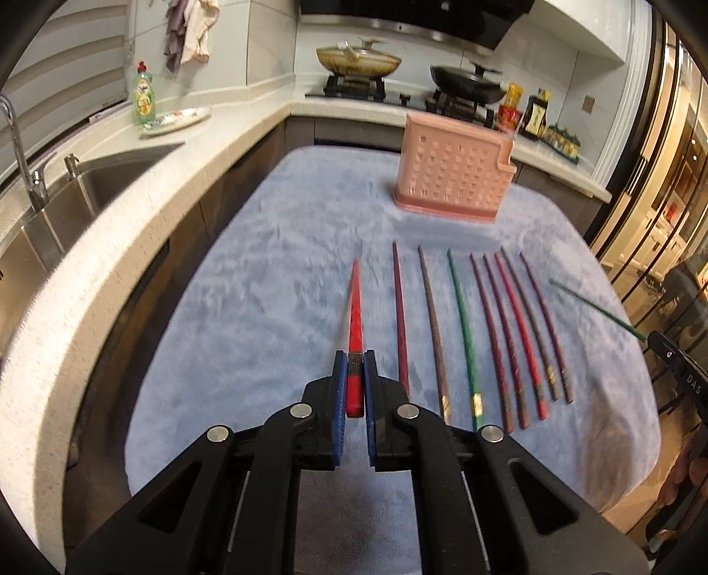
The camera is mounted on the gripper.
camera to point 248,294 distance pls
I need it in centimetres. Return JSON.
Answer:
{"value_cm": 27.1}
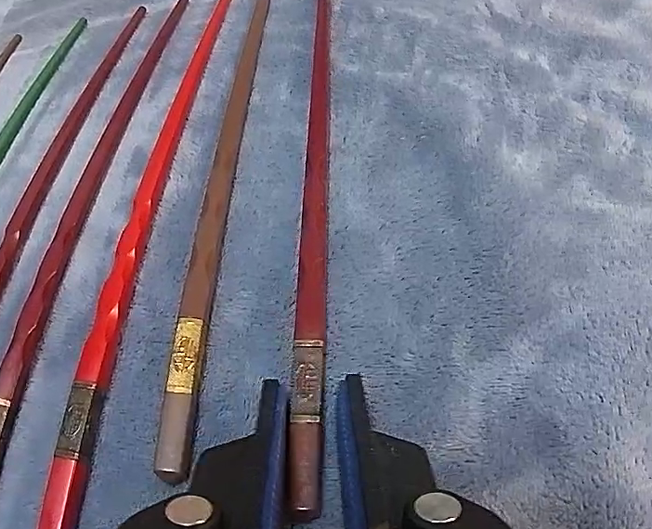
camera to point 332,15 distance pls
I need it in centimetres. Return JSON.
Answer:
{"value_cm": 22.0}
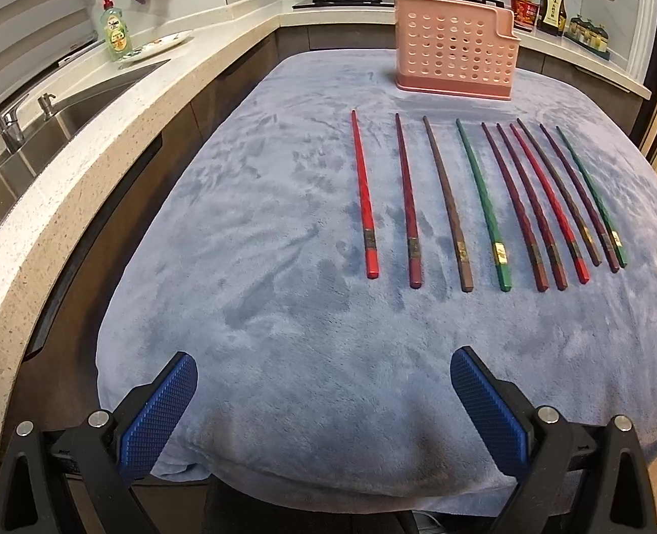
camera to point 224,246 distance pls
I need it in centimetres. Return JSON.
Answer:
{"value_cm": 23.6}
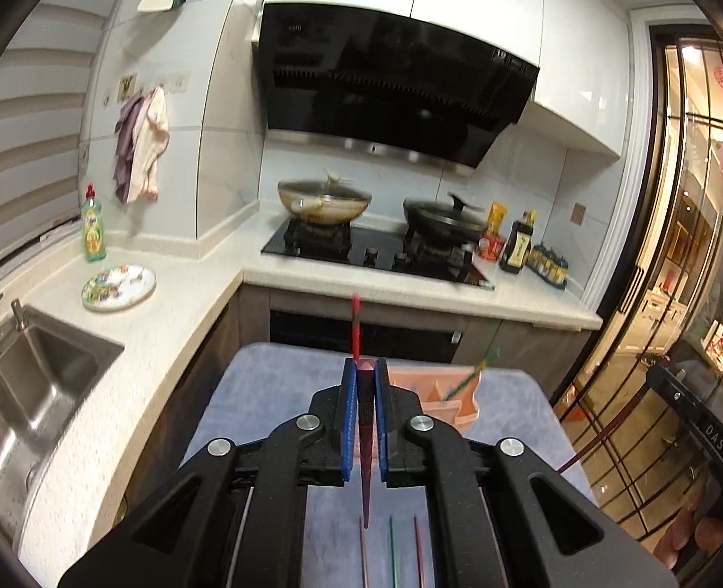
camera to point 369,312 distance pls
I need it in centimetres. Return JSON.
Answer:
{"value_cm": 81.9}
